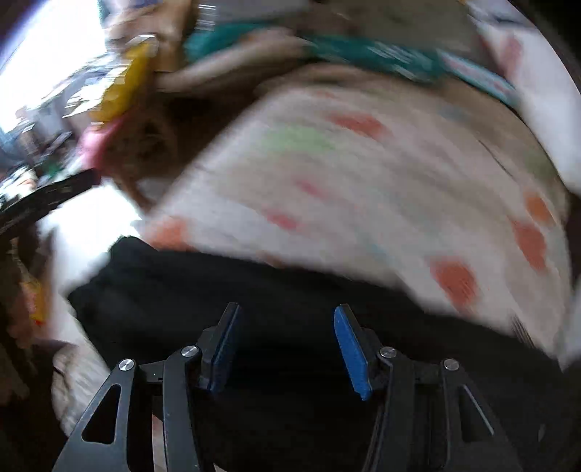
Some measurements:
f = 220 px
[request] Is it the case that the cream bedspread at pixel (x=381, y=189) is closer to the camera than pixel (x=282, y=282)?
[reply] no
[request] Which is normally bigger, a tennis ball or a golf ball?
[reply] A tennis ball
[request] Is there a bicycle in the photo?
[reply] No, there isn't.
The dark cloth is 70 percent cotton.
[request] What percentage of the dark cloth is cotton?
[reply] 70 percent
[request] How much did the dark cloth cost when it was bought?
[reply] The photo can't show what the cloth cost.
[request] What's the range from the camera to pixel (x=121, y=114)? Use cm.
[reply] 48.2
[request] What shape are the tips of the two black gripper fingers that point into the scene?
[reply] Tapered, narrowing to a point
